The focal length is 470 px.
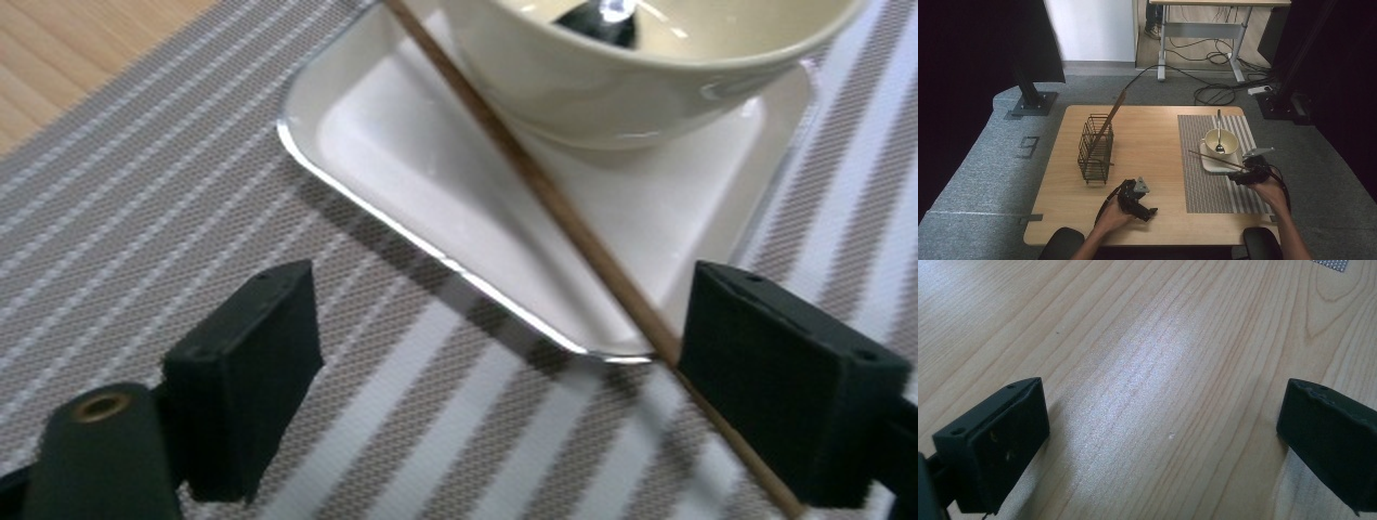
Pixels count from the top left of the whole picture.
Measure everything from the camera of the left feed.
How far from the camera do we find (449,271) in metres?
0.154

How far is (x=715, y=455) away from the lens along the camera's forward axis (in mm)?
136

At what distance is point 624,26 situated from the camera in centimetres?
15.2

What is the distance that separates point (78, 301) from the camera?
0.146 m

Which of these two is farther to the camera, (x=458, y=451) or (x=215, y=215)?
(x=215, y=215)

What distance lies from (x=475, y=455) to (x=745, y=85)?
119 millimetres

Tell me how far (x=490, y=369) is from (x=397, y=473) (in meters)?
0.040

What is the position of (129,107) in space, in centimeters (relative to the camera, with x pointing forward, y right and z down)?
(17.5, -12.3, -5.7)

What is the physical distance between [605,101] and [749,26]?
2.94 inches

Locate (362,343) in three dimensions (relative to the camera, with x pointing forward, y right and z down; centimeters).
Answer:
(14.5, -2.9, 2.6)

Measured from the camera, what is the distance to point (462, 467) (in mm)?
133

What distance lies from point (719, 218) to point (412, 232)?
0.346 ft

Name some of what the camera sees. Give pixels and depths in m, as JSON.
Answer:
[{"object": "white tray", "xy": [414, 163], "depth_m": 0.168}]

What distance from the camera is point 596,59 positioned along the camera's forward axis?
107 millimetres

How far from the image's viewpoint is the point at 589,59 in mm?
107

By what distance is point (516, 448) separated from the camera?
13.5cm

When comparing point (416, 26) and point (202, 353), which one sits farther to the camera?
point (416, 26)

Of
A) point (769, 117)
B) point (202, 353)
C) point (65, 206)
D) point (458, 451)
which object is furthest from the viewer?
point (769, 117)
